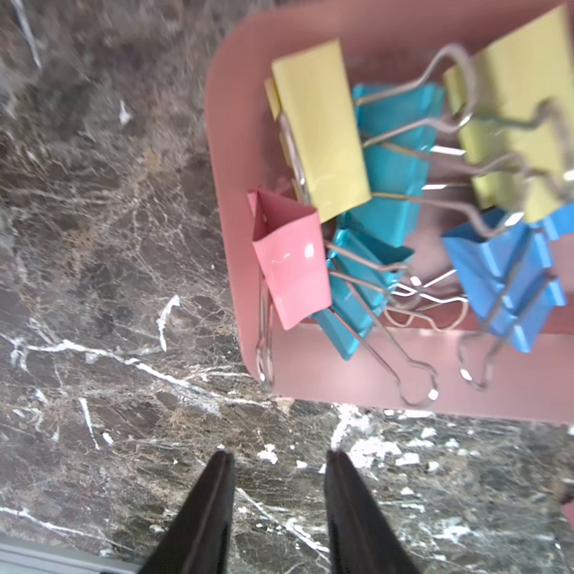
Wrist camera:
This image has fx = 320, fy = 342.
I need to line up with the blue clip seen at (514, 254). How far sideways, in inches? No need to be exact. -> 4 in to the right
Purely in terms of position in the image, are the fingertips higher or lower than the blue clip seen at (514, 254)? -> lower
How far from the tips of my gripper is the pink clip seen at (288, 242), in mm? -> 70 mm
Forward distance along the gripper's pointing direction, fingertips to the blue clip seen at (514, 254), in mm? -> 55 mm
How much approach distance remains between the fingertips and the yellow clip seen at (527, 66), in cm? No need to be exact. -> 4 cm
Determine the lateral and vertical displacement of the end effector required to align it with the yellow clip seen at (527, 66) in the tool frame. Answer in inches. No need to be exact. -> 3 in to the right, 4 in up
